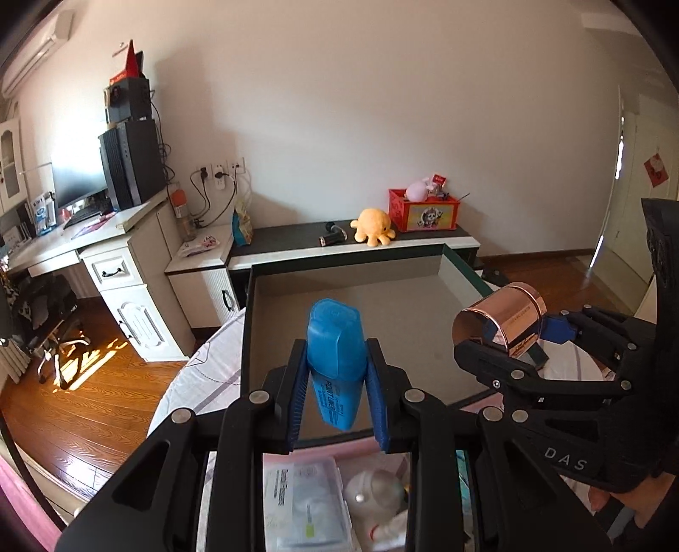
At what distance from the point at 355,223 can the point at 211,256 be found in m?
0.66

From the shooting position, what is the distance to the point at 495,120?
1.14 m

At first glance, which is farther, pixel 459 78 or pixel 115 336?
pixel 115 336

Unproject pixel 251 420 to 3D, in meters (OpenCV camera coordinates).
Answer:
(-0.023, 0.040, 0.064)

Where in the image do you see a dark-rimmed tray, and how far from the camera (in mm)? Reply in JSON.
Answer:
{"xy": [461, 272], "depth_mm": 328}

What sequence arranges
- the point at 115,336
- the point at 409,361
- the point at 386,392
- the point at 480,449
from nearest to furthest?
the point at 480,449, the point at 386,392, the point at 409,361, the point at 115,336

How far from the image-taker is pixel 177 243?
1.09 metres

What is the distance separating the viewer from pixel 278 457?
0.16 m

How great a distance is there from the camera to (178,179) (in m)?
1.09

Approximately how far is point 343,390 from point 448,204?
50.80 inches

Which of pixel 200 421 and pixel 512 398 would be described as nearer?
pixel 200 421

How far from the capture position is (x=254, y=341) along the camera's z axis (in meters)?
0.26

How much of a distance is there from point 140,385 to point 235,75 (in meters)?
1.54

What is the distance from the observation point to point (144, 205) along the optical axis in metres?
0.81

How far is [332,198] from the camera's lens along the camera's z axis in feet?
4.28

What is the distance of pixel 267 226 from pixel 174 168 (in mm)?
603

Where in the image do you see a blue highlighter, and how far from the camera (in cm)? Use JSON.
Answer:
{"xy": [338, 361], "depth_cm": 9.3}

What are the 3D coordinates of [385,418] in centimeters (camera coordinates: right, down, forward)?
(1.5, 4.2, 7.0)

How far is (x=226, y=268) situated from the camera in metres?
1.00

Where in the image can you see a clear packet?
(304,497)
